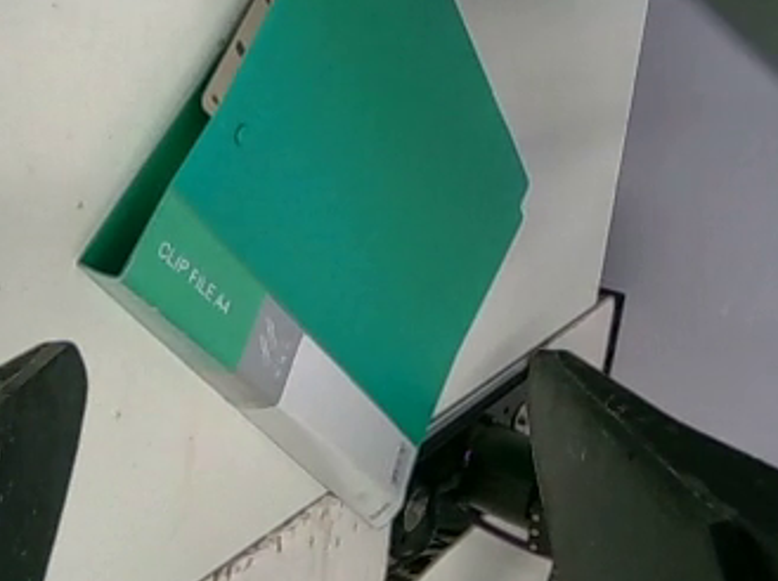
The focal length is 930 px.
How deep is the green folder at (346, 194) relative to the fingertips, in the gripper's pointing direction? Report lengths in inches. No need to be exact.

Approximately 9 in.

